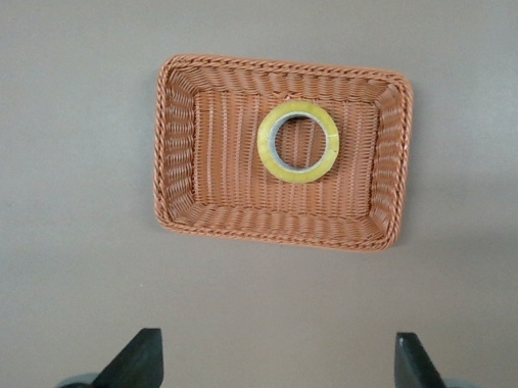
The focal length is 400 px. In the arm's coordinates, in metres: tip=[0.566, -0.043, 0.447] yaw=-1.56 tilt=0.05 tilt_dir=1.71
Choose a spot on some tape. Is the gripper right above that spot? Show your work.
Tape: pixel (288, 110)
Spot straight below the gripper: (312, 218)
Offset right in the image ≈ -0.028 m
Offset up in the image ≈ 0.154 m
Image right, in the arm's axes = (cos(yaw), sin(yaw)) = (cos(-1.56), sin(-1.56)) = (0.011, -1.000)
Image up, in the arm's axes = (-sin(yaw), cos(yaw)) = (1.000, 0.011)
Move = offset right * image right + offset up * image up = -0.028 * (0.011, -1.000) + 0.154 * (1.000, 0.011) = (0.154, 0.030) m
Target = tip + move = (0.566, -0.043) + (0.154, 0.030) = (0.720, -0.013) m
Length of the move = sqrt(0.154^2 + 0.030^2) = 0.157 m
Lined up (within 0.02 m)? 0.157 >= 0.02, so no
